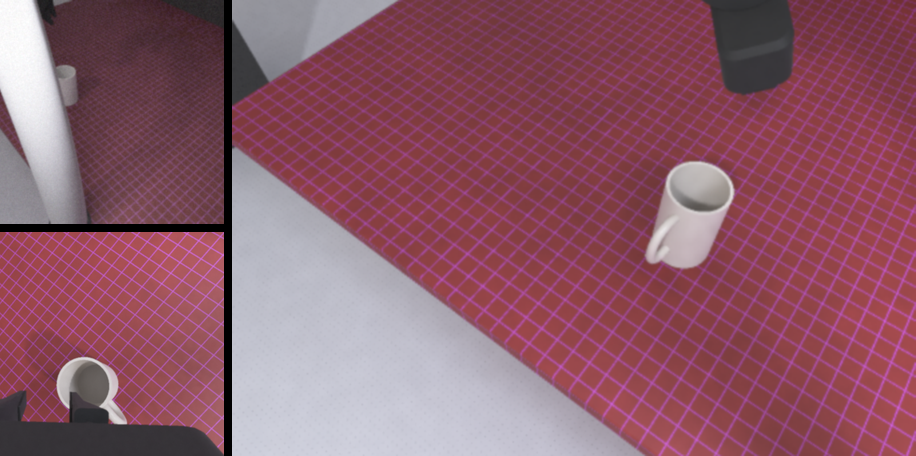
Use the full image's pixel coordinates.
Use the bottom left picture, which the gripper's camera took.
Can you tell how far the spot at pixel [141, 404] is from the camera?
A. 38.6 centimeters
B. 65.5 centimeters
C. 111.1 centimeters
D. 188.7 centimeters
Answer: A
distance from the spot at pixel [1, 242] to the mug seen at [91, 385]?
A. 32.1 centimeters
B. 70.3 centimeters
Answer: A
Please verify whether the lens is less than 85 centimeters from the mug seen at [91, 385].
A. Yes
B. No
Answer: A
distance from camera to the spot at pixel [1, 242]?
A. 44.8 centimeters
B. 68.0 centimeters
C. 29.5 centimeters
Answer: A
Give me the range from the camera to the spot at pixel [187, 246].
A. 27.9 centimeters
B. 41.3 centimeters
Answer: B
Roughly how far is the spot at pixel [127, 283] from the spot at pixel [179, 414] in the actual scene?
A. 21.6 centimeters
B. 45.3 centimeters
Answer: A
